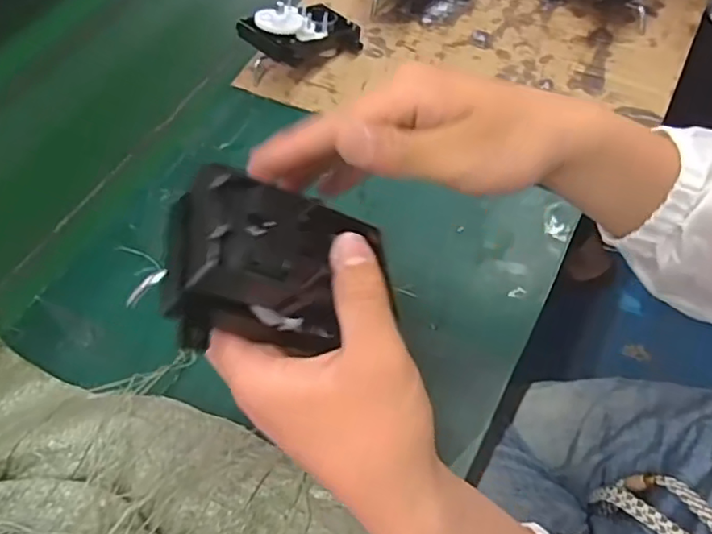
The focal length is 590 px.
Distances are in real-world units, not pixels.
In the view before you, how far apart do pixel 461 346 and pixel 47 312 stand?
31.1 centimetres

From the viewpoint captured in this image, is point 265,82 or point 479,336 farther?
point 265,82

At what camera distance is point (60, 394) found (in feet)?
1.40

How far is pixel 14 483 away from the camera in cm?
35.6

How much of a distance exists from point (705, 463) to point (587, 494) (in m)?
0.09

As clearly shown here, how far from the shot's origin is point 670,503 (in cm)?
40.7

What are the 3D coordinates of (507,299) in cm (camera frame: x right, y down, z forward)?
(11.1, 2.3, 42.3)

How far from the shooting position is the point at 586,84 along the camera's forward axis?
51.3 cm

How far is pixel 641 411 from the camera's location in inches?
19.21

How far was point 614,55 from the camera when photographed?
20.75 inches

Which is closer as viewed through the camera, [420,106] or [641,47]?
[420,106]

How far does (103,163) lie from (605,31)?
1.602ft

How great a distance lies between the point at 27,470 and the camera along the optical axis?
0.36 meters

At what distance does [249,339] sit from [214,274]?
0.05m

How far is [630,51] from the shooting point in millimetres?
529

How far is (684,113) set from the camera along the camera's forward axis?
2.589 ft

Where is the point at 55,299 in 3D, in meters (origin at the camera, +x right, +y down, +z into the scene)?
(-0.228, 0.024, 0.474)

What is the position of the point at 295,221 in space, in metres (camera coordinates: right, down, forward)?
(-0.027, -0.021, 0.275)

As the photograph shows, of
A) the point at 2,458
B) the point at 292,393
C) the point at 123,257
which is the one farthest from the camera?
the point at 123,257

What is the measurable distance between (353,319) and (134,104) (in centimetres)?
44.5

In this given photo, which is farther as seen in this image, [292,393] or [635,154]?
[635,154]

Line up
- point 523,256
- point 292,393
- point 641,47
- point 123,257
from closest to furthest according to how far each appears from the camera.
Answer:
point 292,393
point 523,256
point 123,257
point 641,47

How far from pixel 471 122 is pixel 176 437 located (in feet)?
0.83
